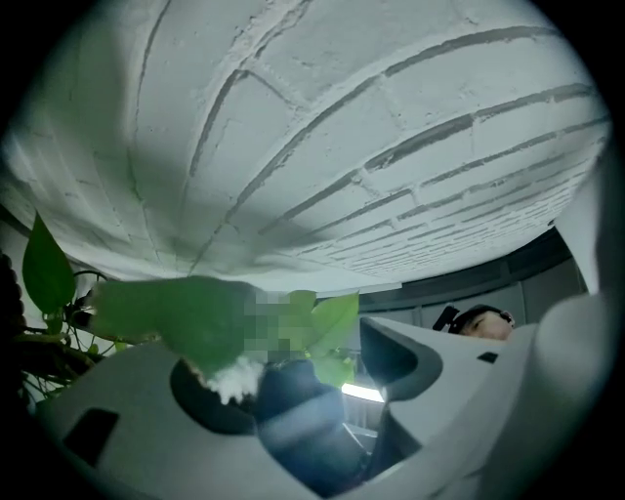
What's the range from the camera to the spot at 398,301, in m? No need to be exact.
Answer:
2.04 m
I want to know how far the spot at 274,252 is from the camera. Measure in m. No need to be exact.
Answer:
0.36 m
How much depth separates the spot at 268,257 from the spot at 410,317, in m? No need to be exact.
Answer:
1.30 m
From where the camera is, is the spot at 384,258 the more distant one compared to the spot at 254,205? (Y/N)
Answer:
Y
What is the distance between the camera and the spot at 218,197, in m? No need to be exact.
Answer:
0.16 m
